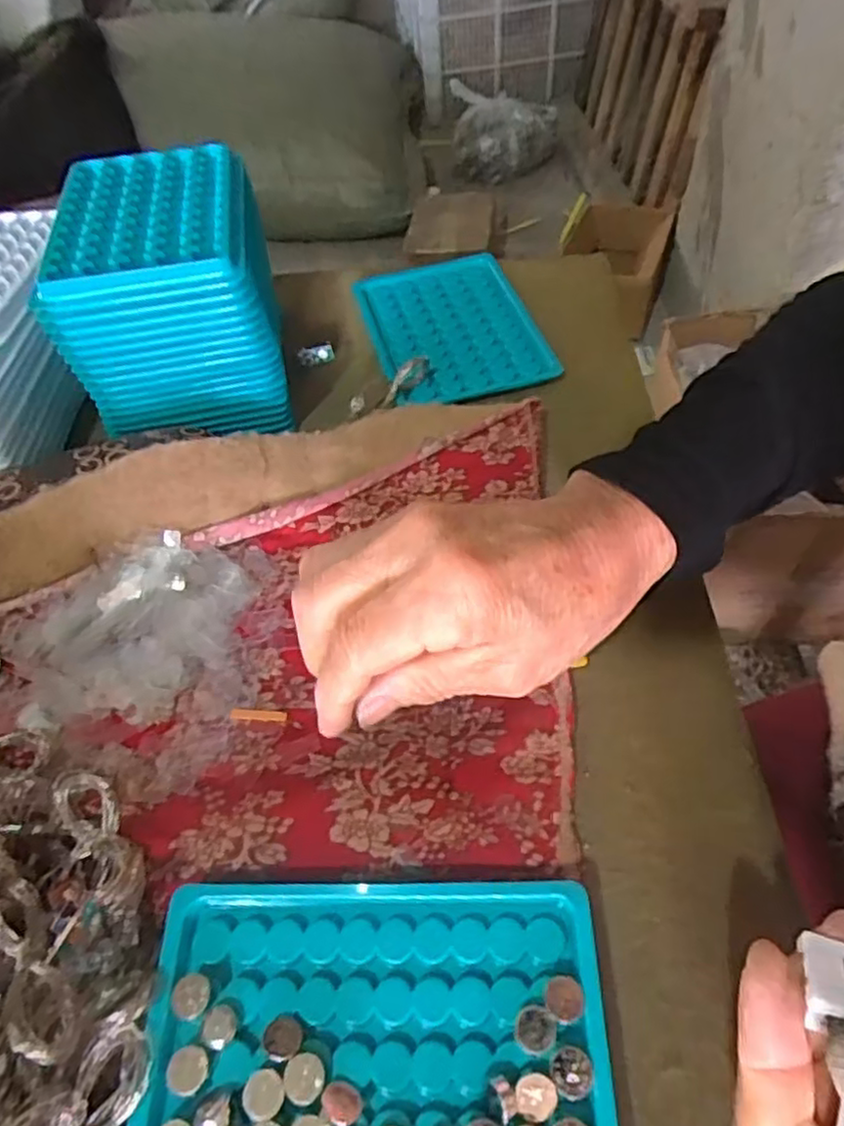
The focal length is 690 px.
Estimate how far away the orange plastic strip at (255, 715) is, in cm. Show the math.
Endpoints: (230, 714), (287, 718)
Real size ≈ 2.3 cm
Size in the image = sqrt((287 - 230)^2 + (718 - 714)^2) = 57 px
Distance from the camera = focal length * real size / size in the image = 690 * 2.3 / 57 = 27.8 cm
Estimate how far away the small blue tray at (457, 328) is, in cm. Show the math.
Endpoints: (374, 349), (531, 315)
Real size ≈ 9.8 cm
Size in the image = sqrt((531 - 374)^2 + (349 - 315)^2) = 161 px
Distance from the camera = focal length * real size / size in the image = 690 * 9.8 / 161 = 42.0 cm
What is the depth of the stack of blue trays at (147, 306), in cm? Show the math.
Endpoints: (162, 151), (162, 428)
Real size ≈ 14.6 cm
Size in the image = 428 - 151 = 277 px
Distance from the camera = focal length * real size / size in the image = 690 * 14.6 / 277 = 36.4 cm
